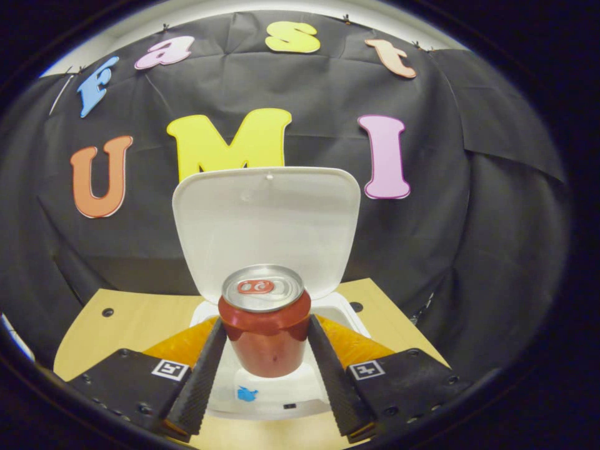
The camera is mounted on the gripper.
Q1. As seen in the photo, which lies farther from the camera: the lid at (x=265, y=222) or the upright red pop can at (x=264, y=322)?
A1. the lid

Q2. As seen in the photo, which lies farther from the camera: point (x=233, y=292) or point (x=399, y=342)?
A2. point (x=399, y=342)

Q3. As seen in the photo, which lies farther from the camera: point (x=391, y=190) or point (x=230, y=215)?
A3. point (x=391, y=190)

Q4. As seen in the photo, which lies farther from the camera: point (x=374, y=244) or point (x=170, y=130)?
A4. point (x=374, y=244)

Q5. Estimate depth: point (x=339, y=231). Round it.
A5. 22 centimetres

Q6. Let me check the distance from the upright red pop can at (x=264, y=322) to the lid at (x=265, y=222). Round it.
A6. 12 centimetres

